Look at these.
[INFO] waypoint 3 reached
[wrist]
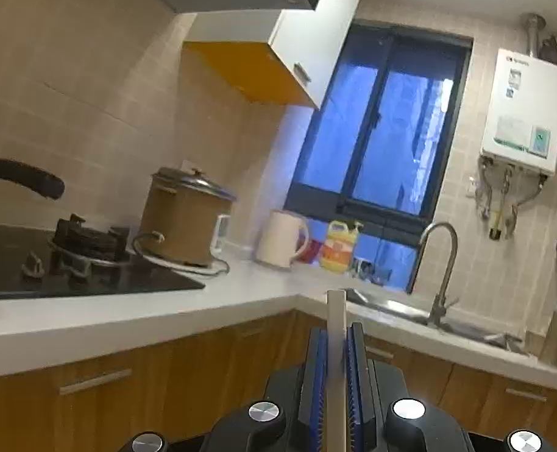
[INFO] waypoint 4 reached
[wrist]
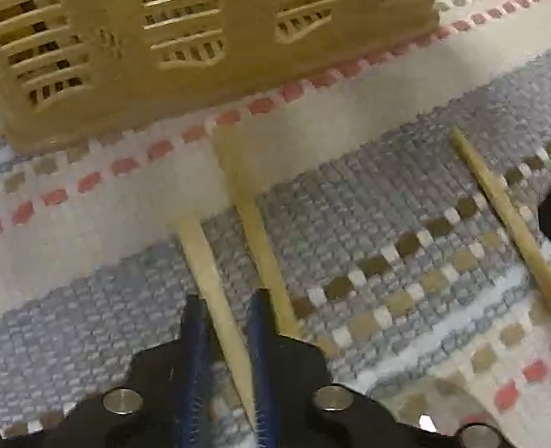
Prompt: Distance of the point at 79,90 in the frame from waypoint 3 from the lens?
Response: 90.2 cm

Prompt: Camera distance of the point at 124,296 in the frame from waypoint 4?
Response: 13.6 cm

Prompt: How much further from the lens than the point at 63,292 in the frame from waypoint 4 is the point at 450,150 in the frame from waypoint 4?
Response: 2.7 cm

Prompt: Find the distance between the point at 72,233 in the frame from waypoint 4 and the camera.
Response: 14.5 cm

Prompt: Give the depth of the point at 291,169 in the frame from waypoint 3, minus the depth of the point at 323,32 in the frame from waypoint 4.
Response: 165.9 cm

